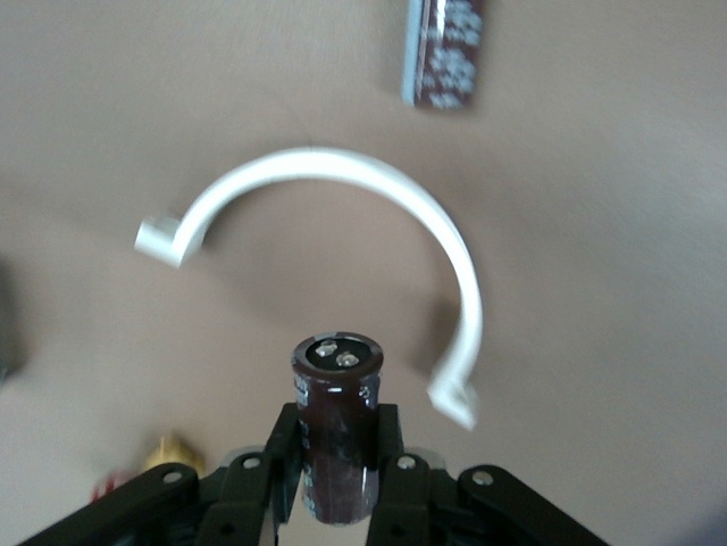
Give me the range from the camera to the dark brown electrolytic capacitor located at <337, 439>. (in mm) 141 mm
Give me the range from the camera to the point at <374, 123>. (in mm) 206 mm
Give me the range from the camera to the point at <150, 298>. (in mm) 262 mm
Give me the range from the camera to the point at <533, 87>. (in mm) 192 mm
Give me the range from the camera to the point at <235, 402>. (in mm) 285 mm
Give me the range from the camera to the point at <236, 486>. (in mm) 108 mm
